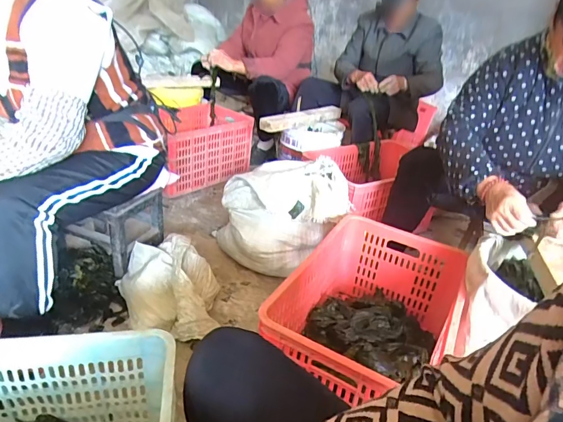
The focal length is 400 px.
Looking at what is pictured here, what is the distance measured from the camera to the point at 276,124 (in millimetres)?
1494

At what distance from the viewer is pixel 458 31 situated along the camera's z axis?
1743 millimetres

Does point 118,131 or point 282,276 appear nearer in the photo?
point 118,131

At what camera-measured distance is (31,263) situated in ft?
2.481

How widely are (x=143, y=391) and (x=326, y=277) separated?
504mm

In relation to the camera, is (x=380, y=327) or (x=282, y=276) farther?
(x=282, y=276)

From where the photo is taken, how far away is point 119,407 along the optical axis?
737 mm

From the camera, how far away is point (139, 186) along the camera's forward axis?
1.009 metres

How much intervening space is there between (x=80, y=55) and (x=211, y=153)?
0.855 metres

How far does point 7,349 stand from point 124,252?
481 millimetres

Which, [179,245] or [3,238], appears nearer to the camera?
[3,238]

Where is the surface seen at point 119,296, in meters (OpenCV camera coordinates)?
(-0.438, 0.231, 1.074)

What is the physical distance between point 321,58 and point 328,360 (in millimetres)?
2330

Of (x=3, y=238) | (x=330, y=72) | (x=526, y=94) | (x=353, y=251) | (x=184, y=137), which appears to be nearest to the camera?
(x=3, y=238)

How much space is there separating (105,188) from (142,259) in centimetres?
23.8

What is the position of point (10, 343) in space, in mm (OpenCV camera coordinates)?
(-430, 211, 634)

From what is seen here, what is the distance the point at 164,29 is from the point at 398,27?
1.707m

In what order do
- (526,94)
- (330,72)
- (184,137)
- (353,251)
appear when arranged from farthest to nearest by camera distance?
(330,72) → (184,137) → (353,251) → (526,94)

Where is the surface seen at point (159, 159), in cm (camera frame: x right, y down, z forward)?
(-31.6, -13.3, 102.9)

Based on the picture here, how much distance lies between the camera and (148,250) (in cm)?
104.8

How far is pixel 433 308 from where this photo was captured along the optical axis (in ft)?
3.415

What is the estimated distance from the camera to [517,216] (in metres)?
0.790

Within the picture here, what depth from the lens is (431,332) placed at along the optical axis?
3.461ft
